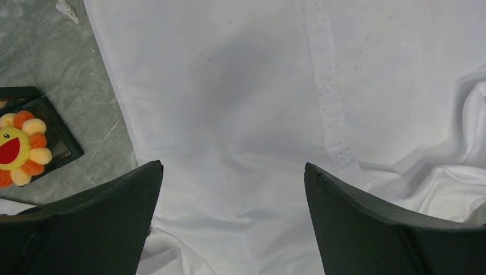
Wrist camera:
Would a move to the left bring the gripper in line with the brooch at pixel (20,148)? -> Yes
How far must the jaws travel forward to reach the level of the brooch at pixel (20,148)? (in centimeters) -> About 5.2 cm
